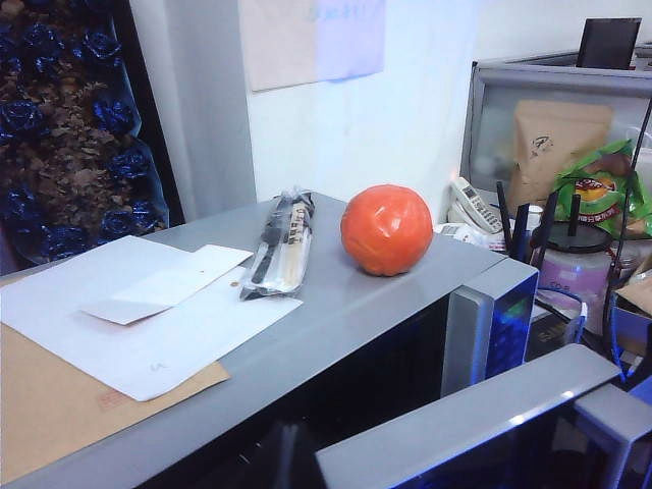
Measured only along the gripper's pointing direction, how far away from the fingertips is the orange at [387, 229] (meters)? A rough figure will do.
Roughly 0.25 meters ahead of the tips.
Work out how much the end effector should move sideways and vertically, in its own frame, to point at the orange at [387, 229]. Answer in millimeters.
Shift 47 millimeters right and 80 millimeters down.
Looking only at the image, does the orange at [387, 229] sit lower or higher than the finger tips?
In the image, the orange at [387, 229] appears higher than the finger tips.
